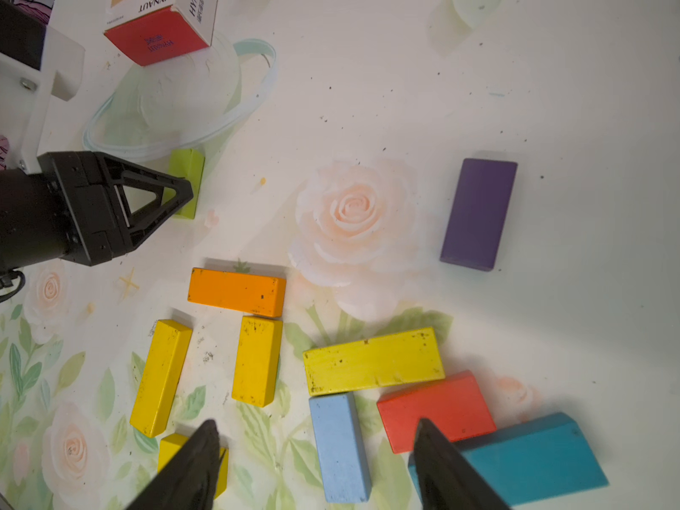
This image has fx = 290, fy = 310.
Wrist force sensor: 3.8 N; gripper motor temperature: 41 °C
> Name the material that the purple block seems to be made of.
Painted wood
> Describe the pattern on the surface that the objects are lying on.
Pale roses and green leaves
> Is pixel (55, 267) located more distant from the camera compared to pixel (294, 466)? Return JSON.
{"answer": true}
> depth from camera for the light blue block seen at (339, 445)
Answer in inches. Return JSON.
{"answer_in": 7.2}
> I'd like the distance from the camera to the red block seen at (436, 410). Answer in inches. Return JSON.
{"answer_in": 6.7}
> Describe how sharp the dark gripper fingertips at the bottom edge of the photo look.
Blurry and out of focus
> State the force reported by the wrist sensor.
3.8 N
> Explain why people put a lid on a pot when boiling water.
A lid traps heat so the water boils faster.
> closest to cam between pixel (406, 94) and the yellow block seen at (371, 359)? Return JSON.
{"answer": "yellow block seen at (371, 359)"}
